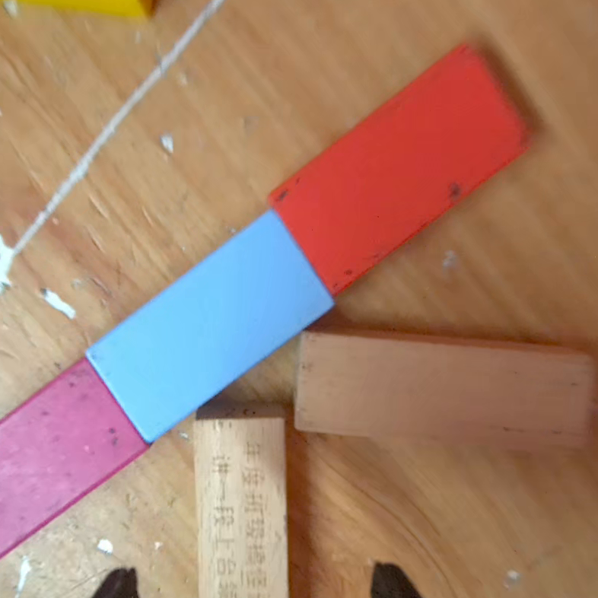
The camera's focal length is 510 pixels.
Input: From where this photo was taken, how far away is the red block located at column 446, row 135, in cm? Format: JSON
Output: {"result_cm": 12.7}
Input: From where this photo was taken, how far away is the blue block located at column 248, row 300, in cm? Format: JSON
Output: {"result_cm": 13.2}
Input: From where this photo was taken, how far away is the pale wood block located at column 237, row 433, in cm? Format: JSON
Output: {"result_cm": 13.6}
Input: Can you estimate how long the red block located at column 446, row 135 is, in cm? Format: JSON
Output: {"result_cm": 6.1}
